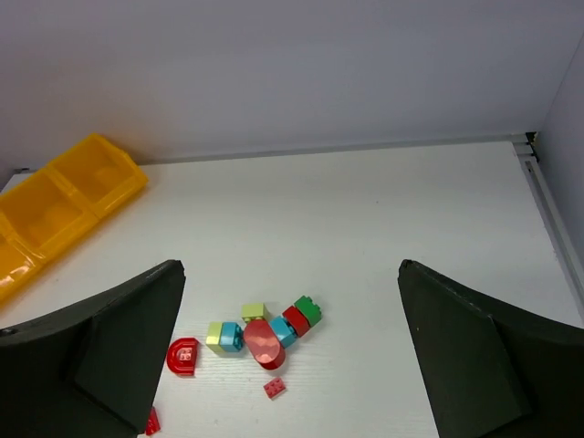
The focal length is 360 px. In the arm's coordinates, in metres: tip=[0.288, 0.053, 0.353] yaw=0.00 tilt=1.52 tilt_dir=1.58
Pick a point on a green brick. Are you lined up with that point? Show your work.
Green brick: at (308, 309)
Spot straight below the gripper: (346, 418)
Gap right in the picture ≈ -0.037 m
Gap up in the picture ≈ 0.127 m
Picture right, in the arm's axes = (cos(yaw), sin(yaw)) = (cos(0.00), sin(0.00)) = (1.000, 0.000)
Picture up, in the arm's axes = (-sin(yaw), cos(yaw)) = (0.000, 1.000)
Move = gap right · picture right + gap up · picture up = -0.037 · (1.000, 0.000) + 0.127 · (0.000, 1.000) = (-0.037, 0.127) m
Target = tip + move = (0.288, 0.053) + (-0.037, 0.127) = (0.251, 0.180) m
Distance to move = √((-0.037)² + 0.127²) = 0.132 m
Lined up (within 0.02 m)? 0.132 ≥ 0.02, so no
